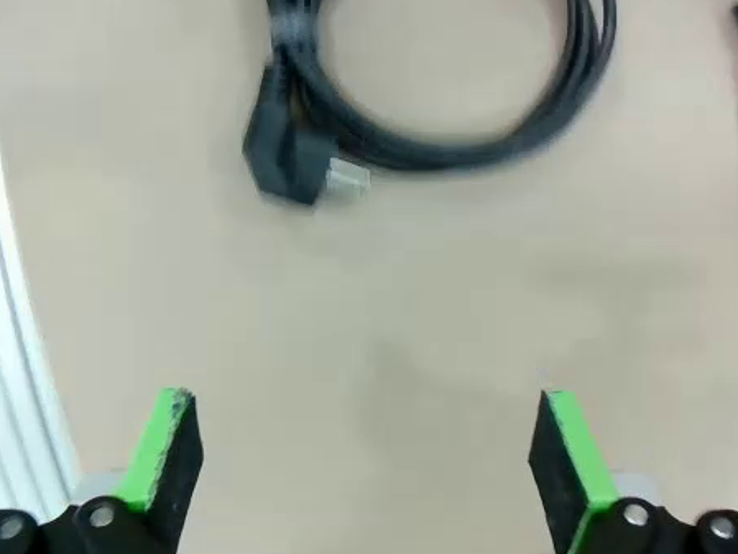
Input: Tell me the distance from the viewpoint to the spot at (252, 375). Tell me briefly.
Output: I'd say 10.8 inches.
Input: Range to the spot at (290, 475)? Tell me briefly.
Output: Roughly 11.0 inches from the viewpoint.
Input: Which is closer to where the photo was taken from, the spot at (0, 355) or the spot at (199, 370)? Tell me briefly.
Output: The spot at (199, 370) is in front.
Input: What's the z-distance of the spot at (406, 12) from the camera? Tell me briefly.
Output: The depth is 10.1 inches.
Input: does the camera sit more than 5 inches from the spot at (508, 479)
Yes or no?
Output: Yes
Input: how about the spot at (188, 449), is it farther than 4 inches from the camera
Yes or no?
Output: Yes
Input: Estimate the true distance between the spot at (0, 355) and the spot at (406, 12). Tell me briefly.
Output: Estimated: 15.6 inches.
